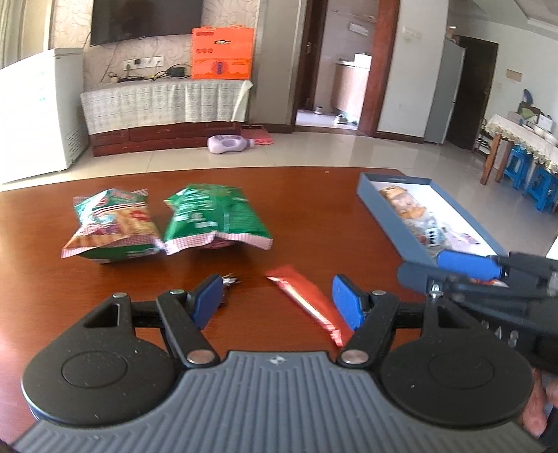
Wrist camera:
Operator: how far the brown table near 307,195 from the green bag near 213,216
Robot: 0.210 m
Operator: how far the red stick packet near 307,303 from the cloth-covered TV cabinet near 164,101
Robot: 1.758 m
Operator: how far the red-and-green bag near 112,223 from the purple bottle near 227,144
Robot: 1.584 m
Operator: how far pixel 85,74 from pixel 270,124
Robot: 1.768 m
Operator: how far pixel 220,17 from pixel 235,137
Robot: 1.072 m
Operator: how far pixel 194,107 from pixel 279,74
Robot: 0.851 m
